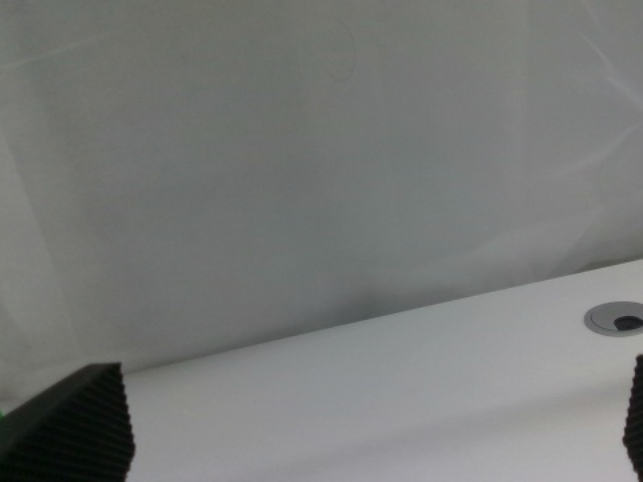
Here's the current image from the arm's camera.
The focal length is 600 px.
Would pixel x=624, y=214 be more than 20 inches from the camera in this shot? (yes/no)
Yes.
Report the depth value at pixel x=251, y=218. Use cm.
Approx. 59.4 centimetres.
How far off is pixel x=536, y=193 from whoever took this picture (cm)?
Approx. 61.7 centimetres.
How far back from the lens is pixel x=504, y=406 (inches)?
Approx. 17.4 inches.
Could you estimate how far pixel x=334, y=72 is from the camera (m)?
Approx. 0.554 metres.
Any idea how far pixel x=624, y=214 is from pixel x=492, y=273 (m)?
Approx. 0.157 metres.
